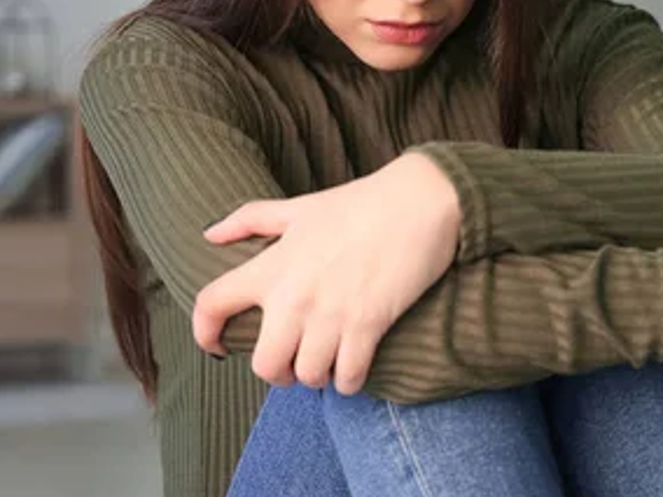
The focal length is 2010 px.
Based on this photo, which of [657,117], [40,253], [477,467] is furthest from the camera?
[40,253]

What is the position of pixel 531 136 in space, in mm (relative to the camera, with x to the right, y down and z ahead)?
(160, -90, 1616)

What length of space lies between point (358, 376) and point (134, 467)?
3304mm

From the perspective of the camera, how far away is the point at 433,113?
5.24 feet

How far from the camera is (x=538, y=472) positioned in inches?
45.5

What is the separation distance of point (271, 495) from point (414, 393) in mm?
155

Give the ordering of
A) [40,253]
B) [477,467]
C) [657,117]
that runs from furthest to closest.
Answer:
[40,253]
[657,117]
[477,467]

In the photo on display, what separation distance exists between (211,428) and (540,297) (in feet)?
1.25

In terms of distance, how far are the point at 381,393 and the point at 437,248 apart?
91 millimetres

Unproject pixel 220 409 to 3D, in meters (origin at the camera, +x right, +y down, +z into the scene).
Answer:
(-0.08, 0.12, 1.47)

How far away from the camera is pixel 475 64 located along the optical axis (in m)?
1.62

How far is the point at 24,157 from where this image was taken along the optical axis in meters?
5.41

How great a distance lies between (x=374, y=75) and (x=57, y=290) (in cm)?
393

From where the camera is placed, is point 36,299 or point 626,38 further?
point 36,299

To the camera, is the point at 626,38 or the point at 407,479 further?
the point at 626,38

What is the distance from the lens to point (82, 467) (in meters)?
4.39

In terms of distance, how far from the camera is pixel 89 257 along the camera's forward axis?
5.51 metres

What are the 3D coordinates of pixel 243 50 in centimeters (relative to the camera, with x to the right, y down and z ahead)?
(-7, -15, 155)

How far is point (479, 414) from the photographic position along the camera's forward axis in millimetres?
1155

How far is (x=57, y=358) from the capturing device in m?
5.69

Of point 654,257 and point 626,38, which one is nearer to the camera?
point 654,257

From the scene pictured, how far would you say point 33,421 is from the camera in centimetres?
496

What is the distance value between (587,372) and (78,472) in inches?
127
